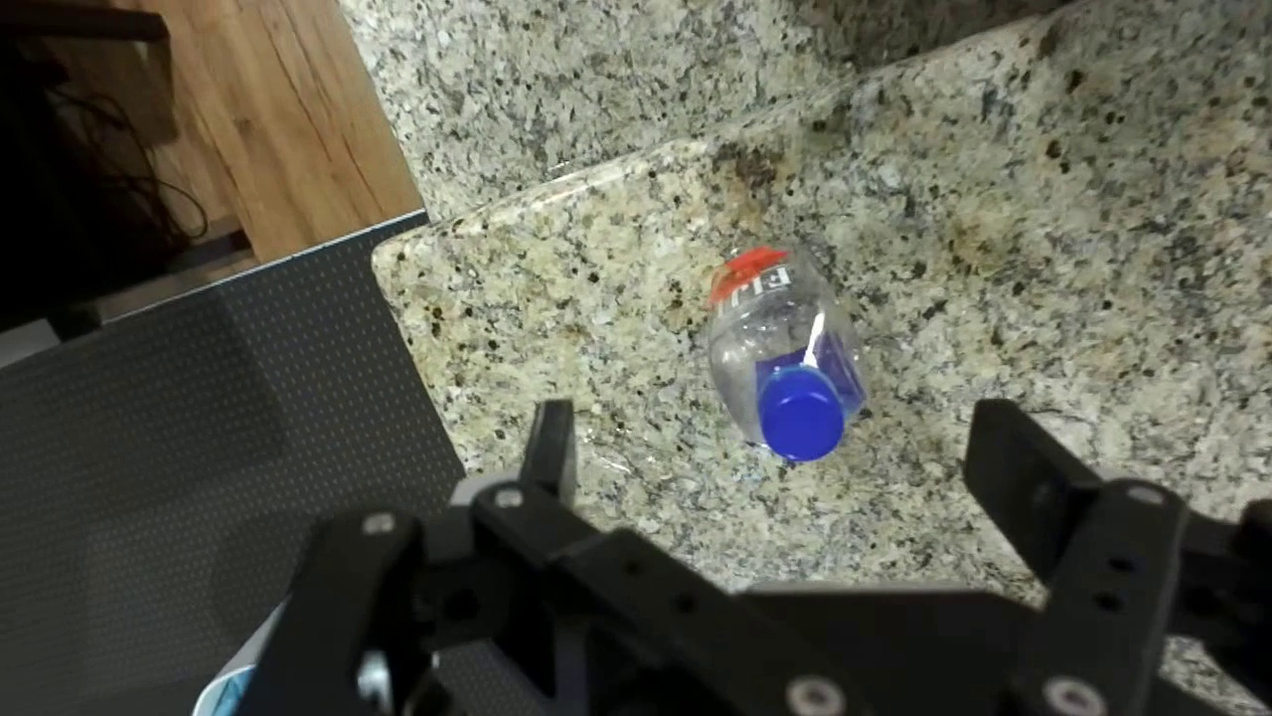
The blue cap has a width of 1 inch.
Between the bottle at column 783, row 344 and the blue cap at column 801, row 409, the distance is 2 inches.
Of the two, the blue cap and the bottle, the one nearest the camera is the blue cap.
